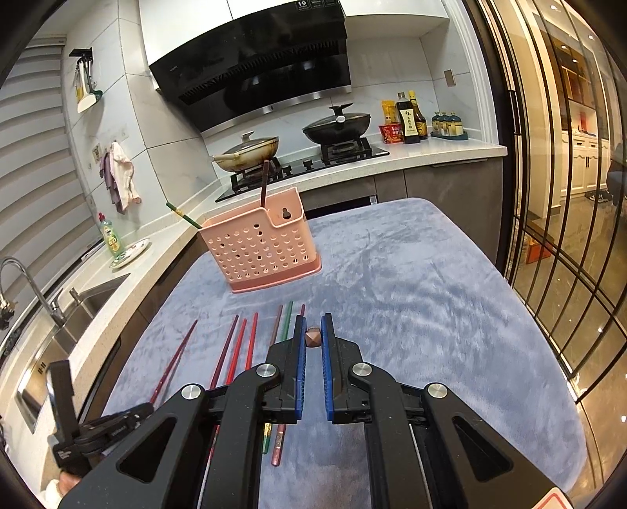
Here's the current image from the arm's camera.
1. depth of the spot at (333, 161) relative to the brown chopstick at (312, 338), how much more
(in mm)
855 mm
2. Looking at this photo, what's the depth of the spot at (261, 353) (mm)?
306 mm
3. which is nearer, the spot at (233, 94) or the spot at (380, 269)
the spot at (380, 269)
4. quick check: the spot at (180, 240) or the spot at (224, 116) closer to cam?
the spot at (180, 240)
